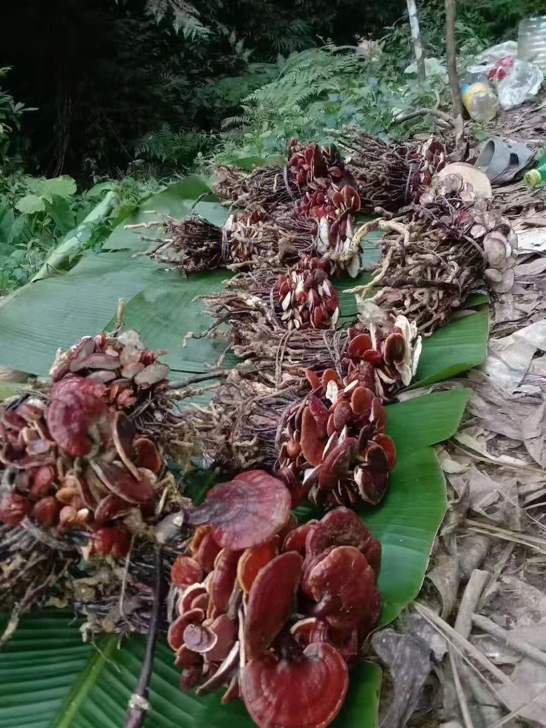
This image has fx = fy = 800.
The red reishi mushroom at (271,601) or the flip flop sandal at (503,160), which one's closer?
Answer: the red reishi mushroom
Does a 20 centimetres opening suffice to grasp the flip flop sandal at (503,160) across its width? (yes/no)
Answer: yes
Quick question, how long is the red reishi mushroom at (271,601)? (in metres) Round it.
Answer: about 0.11 metres
